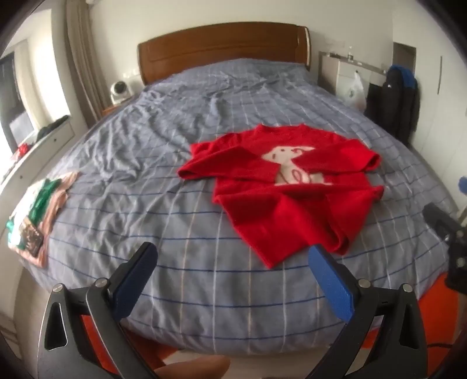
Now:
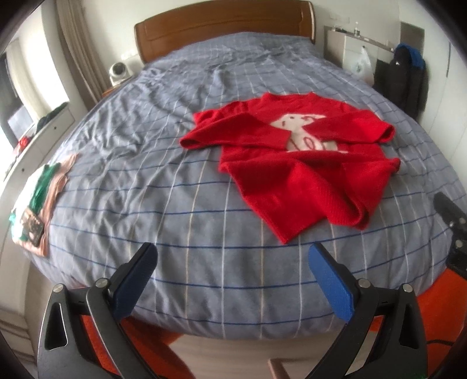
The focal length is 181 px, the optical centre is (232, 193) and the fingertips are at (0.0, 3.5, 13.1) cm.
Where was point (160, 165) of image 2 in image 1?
[159, 193]
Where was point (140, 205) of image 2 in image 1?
[140, 229]
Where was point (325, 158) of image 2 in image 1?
[310, 191]
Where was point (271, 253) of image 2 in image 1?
[258, 276]
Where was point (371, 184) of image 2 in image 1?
[353, 213]
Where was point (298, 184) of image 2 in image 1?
[283, 216]
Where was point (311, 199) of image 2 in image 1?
[295, 229]
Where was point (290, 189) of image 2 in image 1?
[276, 220]
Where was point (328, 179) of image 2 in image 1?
[311, 211]
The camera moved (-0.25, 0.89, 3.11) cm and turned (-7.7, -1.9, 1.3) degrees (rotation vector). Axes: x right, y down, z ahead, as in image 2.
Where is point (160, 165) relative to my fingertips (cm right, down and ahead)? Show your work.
In image 1: (159, 193)
Lens distortion: small
Without the rotation = (159, 193) rotated by (7.7, 1.9, -1.3) degrees = (165, 170)
Shift in x = 165 − 160 = 5 px, too small to triangulate
Depth ≈ 33.3 cm
Right of the camera ≈ -13.9 cm
Down from the camera ≈ -5.5 cm
Offset = (right, down, depth) − fingertips = (-13.9, -5.5, 33.3) − (0.0, 3.5, 13.1) = (-13.9, -9.0, 20.2) cm
Would closing now pinch that exact spot? no
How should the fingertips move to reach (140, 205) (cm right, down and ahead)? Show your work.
In image 1: (140, 229)
Lens distortion: too large to triangulate
Depth ≈ 28.0 cm
Right of the camera ≈ -15.6 cm
Down from the camera ≈ 2.0 cm
Offset = (right, down, depth) − fingertips = (-15.6, 2.0, 28.0) − (0.0, 3.5, 13.1) = (-15.6, -1.5, 14.9) cm
Would closing now pinch that exact spot? no
